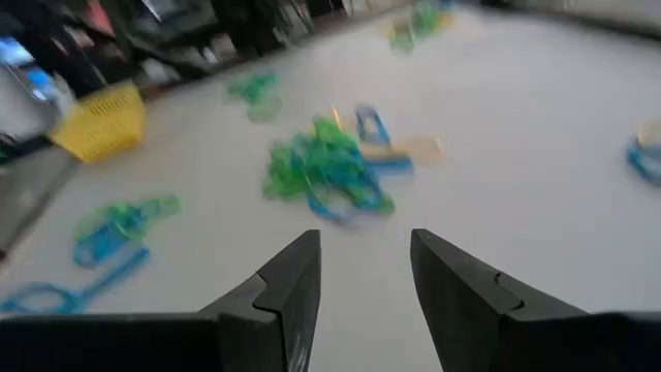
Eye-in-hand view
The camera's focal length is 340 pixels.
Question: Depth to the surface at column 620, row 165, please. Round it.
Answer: 23 centimetres

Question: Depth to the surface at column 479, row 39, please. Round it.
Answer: 46 centimetres

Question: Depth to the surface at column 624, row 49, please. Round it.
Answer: 34 centimetres

